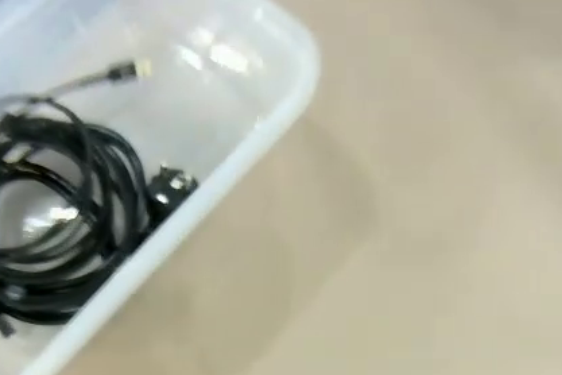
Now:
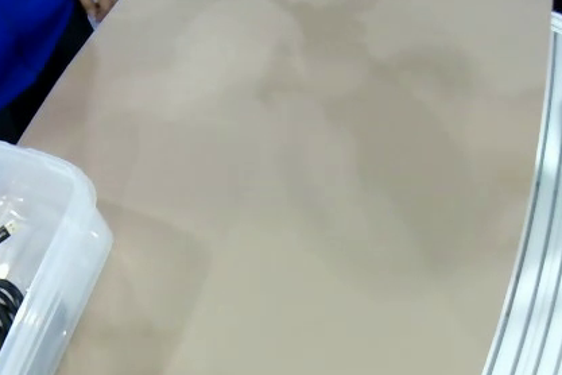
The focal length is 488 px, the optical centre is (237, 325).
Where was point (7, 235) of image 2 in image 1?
[132, 76]
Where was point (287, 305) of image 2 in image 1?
[441, 299]
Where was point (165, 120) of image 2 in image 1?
[356, 30]
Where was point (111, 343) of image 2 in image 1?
[229, 265]
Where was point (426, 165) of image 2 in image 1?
out of view
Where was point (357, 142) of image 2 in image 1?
[541, 159]
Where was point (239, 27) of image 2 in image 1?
out of view
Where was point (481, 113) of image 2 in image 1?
out of view
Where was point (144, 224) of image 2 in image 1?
[308, 137]
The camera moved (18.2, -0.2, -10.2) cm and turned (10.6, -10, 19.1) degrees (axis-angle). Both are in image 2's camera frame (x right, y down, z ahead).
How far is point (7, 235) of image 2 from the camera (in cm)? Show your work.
In image 1: (132, 76)
Lens distortion: too large to triangulate
Depth: about 48.0 cm
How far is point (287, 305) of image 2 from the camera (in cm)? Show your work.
In image 1: (441, 299)
Lens distortion: too large to triangulate
Depth: about 45.6 cm
